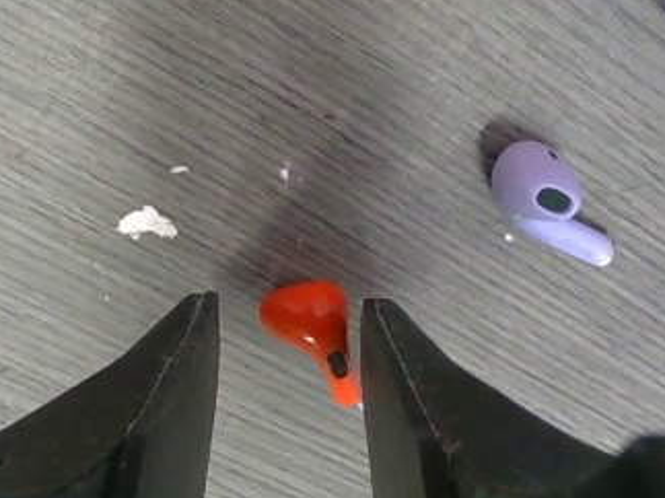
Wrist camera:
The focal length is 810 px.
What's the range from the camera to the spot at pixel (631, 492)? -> 1.4 inches
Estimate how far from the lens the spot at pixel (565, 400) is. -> 7.0 inches
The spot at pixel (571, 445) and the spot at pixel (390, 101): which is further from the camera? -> The spot at pixel (390, 101)
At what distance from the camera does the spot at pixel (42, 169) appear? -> 5.5 inches
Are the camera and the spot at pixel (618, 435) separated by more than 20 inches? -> No
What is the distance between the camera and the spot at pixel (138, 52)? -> 5.1 inches
